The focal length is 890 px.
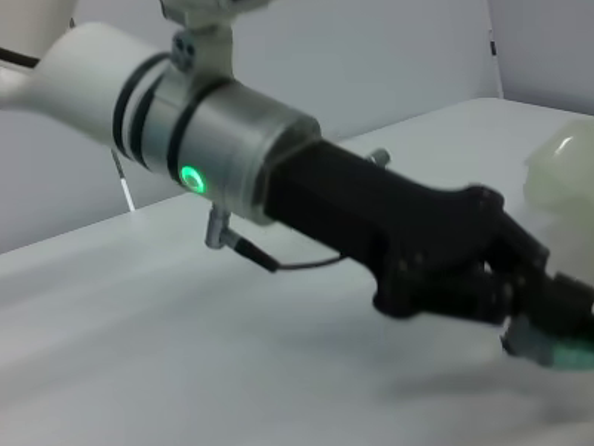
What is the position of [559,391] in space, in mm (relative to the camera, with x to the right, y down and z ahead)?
(117, 75, 402)

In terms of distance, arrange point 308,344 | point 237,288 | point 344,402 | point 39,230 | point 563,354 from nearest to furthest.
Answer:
point 563,354 → point 344,402 → point 308,344 → point 237,288 → point 39,230

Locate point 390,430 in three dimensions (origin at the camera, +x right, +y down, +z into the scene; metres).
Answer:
(0.042, 0.093, 0.405)

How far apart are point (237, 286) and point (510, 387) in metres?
0.24

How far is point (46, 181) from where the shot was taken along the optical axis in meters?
0.83

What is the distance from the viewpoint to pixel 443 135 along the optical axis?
0.84m

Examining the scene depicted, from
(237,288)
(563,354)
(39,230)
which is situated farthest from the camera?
(39,230)

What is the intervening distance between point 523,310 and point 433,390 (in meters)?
0.10

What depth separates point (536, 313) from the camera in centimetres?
34.5

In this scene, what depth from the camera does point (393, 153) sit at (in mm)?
826

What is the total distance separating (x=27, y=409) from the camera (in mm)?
509

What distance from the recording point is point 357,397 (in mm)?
438

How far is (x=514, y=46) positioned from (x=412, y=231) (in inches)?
23.58

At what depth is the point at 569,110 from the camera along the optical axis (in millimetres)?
833

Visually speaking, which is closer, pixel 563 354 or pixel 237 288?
pixel 563 354

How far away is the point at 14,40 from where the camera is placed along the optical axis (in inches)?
16.21

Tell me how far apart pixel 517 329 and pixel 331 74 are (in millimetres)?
569

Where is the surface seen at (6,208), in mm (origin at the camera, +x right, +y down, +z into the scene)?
(-265, -14, 826)

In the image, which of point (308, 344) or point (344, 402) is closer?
point (344, 402)

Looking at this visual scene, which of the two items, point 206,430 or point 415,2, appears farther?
point 415,2

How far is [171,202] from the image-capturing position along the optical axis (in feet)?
2.78

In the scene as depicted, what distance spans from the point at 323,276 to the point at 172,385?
0.14 m

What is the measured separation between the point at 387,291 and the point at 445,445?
82 millimetres
